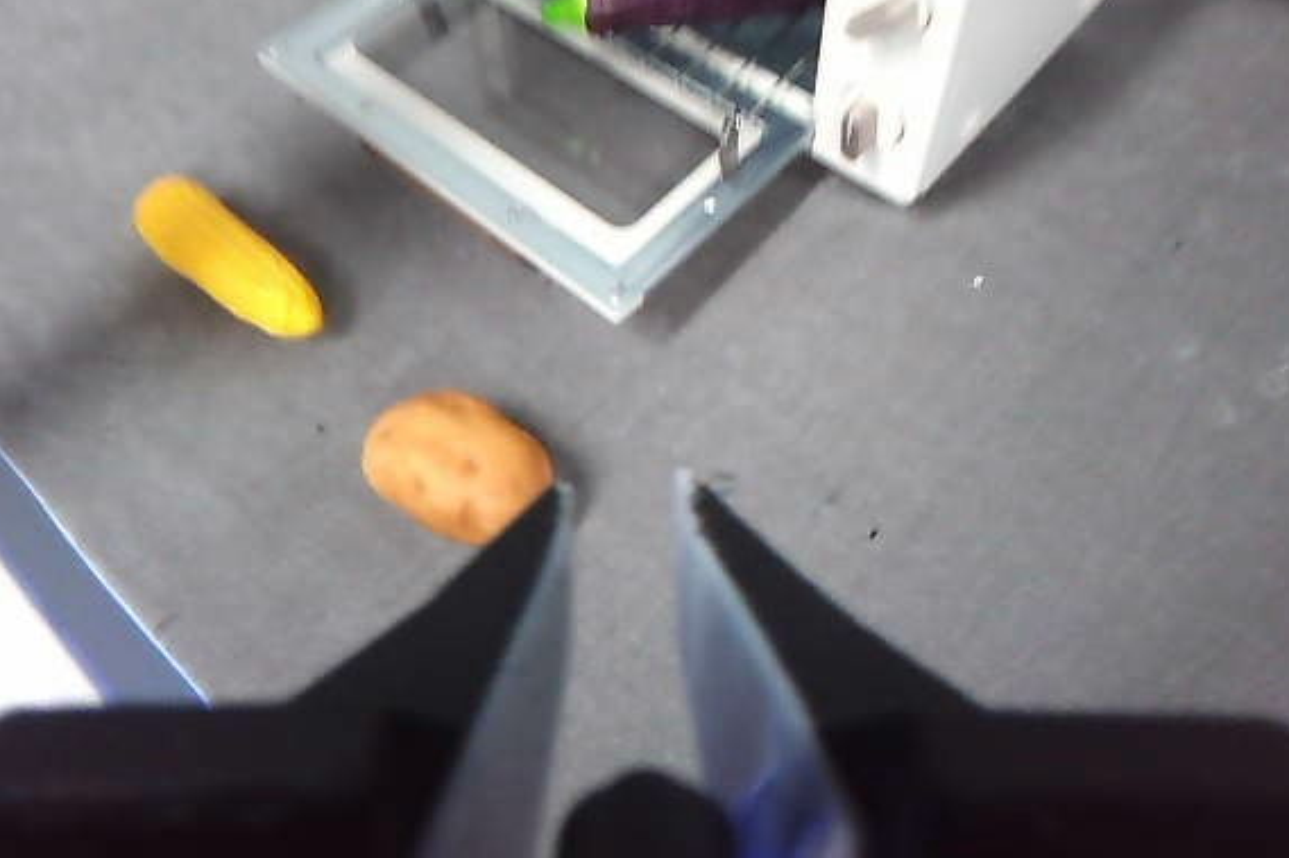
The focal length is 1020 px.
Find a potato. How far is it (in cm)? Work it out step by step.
Position in the image: (456, 465)
Opposite edges: (415, 521), (495, 406)
Apparent span = sqrt((495 - 415)^2 + (521 - 406)^2) = 140 px
True span: about 6.2 cm
Distance from the camera = focal length * true span / apparent span = 1020 * 6.2 / 140 = 45.2 cm
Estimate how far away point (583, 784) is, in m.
0.428
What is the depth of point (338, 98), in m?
0.582
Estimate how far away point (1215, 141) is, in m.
0.583
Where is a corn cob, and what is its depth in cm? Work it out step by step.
Position in the image: (225, 256)
Opposite edges: (204, 292), (256, 231)
Apparent span = sqrt((256 - 204)^2 + (292 - 231)^2) = 80 px
True span: about 4.1 cm
Distance from the camera = focal length * true span / apparent span = 1020 * 4.1 / 80 = 52.3 cm
